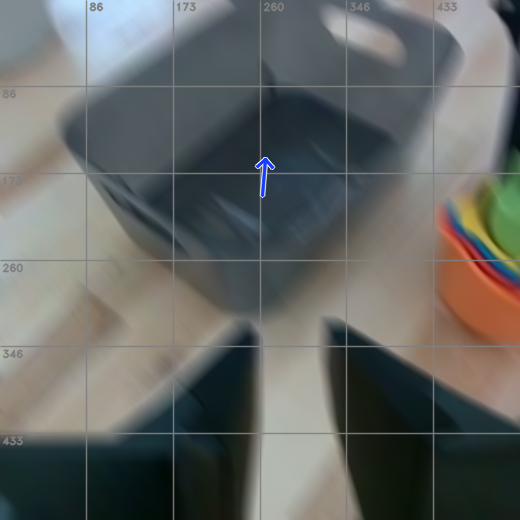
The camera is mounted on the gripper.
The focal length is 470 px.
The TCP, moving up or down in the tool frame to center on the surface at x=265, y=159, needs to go 0.5 in up.
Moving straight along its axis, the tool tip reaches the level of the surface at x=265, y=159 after 9.1 in.
